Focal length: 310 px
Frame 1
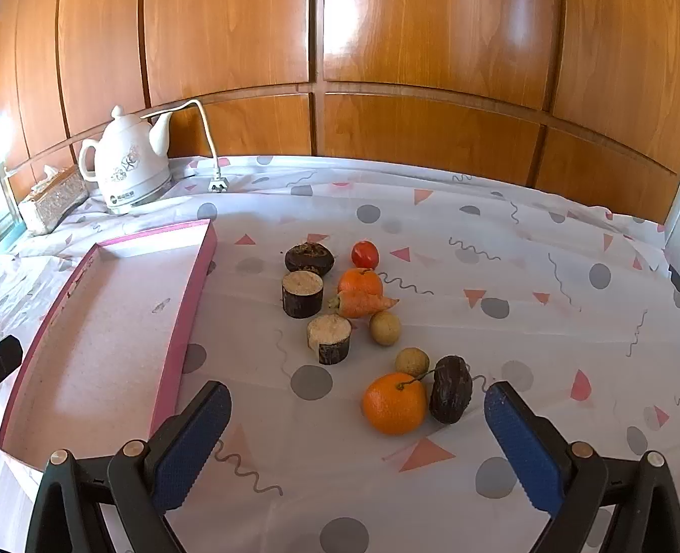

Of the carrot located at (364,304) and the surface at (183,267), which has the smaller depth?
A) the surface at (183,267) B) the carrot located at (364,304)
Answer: B
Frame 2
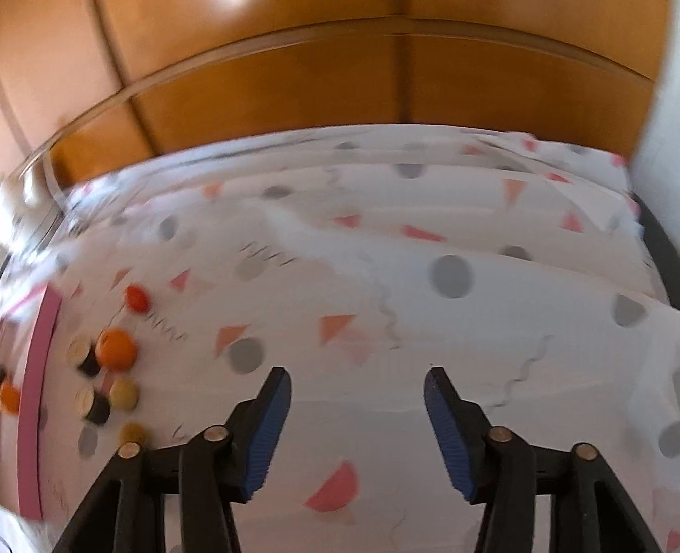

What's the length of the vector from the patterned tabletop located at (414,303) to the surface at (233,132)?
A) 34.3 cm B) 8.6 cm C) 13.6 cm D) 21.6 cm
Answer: A
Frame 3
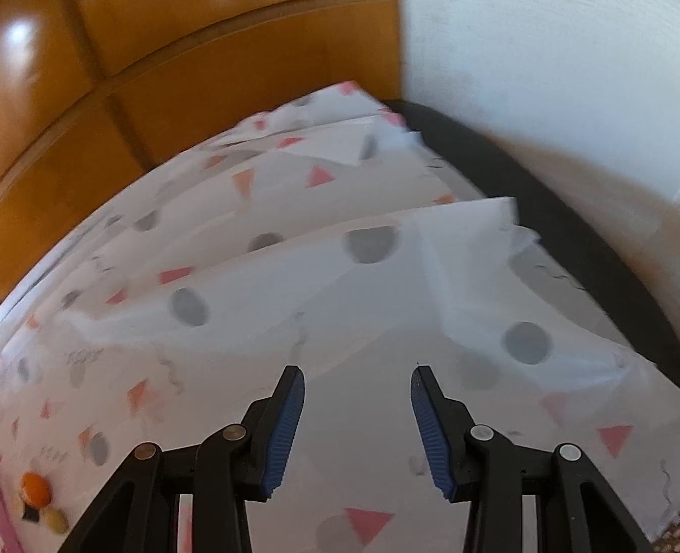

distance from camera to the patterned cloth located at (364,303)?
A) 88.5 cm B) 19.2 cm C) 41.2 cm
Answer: B
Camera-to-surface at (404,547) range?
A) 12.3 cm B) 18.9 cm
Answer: A
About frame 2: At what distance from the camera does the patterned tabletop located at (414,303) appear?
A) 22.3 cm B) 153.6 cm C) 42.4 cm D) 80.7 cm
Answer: A
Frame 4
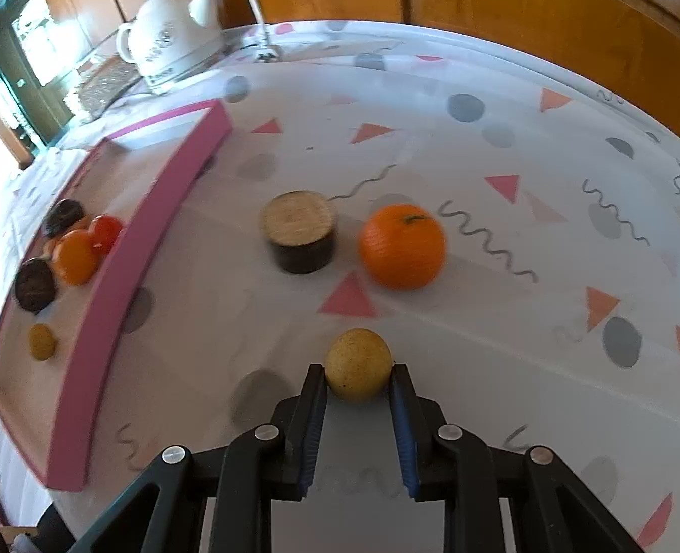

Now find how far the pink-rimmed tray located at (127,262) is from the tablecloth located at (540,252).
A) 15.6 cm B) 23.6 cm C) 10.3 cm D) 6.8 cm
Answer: B
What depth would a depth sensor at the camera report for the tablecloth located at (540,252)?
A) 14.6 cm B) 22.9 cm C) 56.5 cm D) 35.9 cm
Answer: A
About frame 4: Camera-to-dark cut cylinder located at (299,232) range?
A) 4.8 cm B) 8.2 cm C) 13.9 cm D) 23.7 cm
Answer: C
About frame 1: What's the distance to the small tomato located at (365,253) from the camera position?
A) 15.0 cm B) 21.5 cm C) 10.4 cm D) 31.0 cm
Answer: D
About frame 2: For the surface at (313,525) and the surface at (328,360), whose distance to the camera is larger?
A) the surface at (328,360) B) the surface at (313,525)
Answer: A
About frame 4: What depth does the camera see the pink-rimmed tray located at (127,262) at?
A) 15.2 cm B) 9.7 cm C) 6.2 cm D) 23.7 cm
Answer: A
